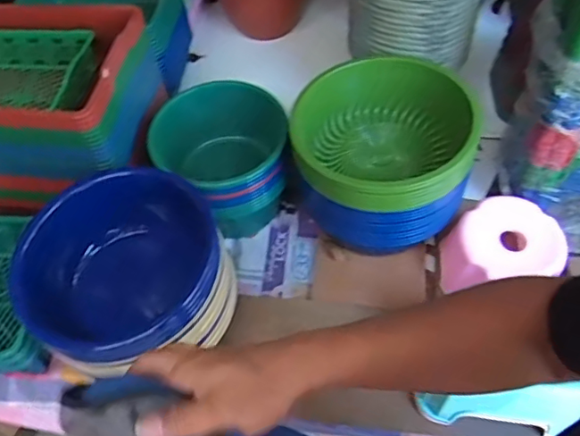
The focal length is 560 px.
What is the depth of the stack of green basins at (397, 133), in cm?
100.1
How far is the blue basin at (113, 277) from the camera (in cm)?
90.4
